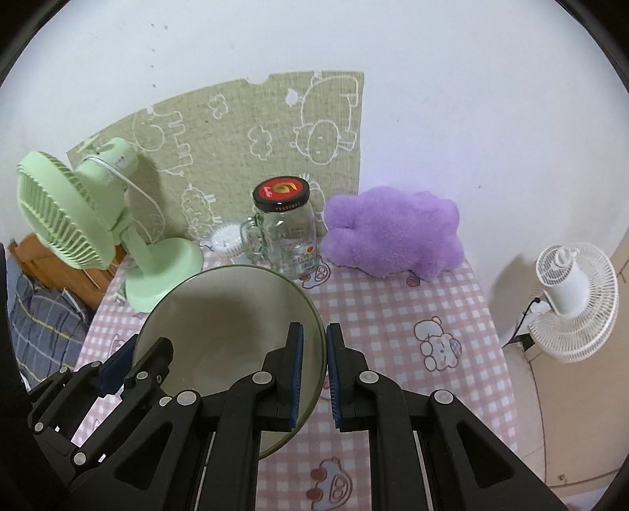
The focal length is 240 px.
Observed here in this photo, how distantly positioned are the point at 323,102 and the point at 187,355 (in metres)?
0.329

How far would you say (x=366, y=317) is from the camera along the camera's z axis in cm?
32.1

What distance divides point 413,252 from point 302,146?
22.3 cm

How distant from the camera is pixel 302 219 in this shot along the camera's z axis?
29.6cm

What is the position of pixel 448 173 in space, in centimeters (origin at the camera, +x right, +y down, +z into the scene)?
(22.7, -16.0, 33.5)

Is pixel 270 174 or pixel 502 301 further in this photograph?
pixel 502 301

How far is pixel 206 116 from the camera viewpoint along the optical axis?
0.279 metres

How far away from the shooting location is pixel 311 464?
0.652 feet

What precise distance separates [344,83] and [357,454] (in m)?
0.448

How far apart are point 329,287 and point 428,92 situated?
328 mm

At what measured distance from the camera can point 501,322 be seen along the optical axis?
70.8 cm

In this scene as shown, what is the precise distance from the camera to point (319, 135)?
1.011ft

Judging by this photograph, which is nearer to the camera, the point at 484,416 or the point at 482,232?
the point at 484,416

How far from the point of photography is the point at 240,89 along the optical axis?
25.4 cm

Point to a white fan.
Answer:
(569,302)

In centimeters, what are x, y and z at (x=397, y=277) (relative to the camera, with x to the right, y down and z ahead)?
(13.2, 1.3, 36.3)

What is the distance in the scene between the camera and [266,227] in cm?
29.8

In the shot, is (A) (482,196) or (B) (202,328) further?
(A) (482,196)
